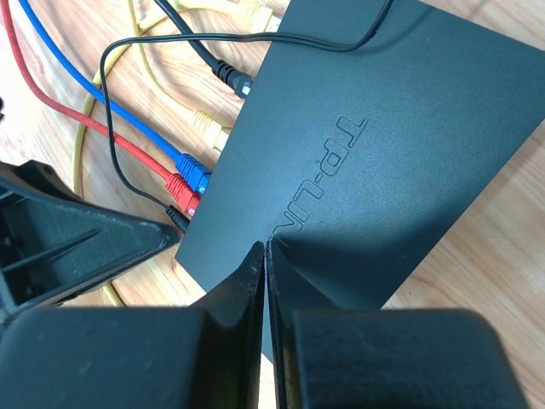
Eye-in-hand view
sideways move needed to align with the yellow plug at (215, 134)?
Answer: Left 2.9 cm
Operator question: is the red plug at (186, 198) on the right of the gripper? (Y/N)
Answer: N
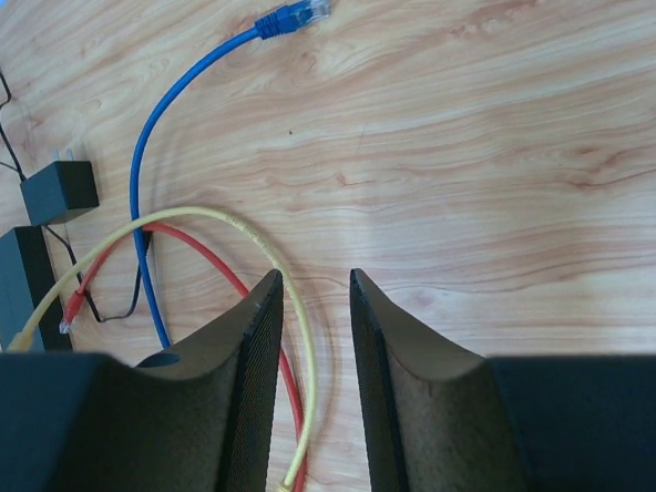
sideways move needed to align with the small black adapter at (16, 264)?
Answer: Left 30.9 cm
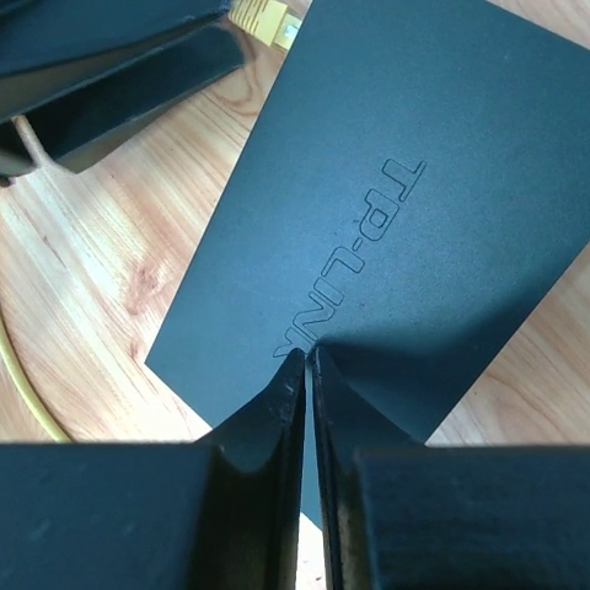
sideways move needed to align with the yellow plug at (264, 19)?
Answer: Left 1.4 cm
